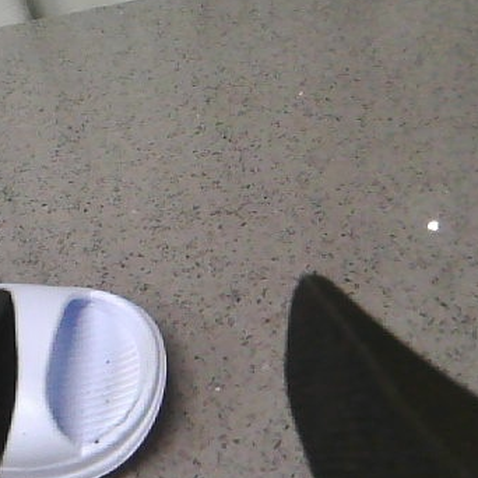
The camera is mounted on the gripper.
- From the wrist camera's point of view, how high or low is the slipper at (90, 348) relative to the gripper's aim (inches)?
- down 5 inches
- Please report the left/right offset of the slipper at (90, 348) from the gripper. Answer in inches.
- left 1 inch
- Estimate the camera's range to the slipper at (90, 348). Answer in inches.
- around 13 inches
